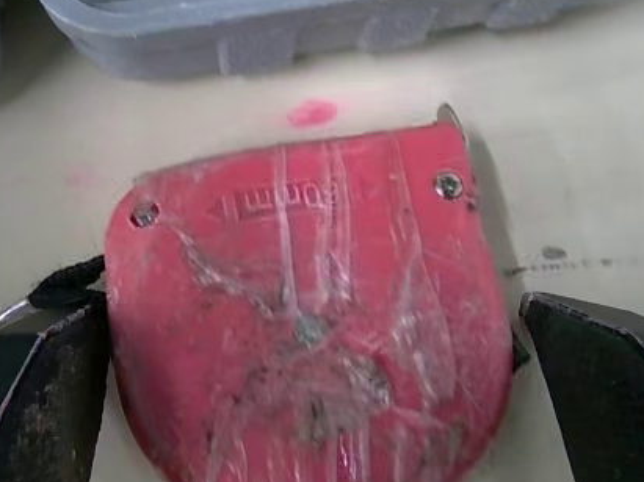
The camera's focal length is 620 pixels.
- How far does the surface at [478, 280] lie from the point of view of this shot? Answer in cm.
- 9 centimetres
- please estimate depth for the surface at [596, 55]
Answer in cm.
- 13 centimetres
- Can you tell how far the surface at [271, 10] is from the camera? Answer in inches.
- 4 inches
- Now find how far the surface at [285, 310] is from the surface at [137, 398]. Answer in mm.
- 25 millimetres
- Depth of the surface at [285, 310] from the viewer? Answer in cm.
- 9 centimetres
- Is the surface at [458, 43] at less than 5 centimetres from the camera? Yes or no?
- no
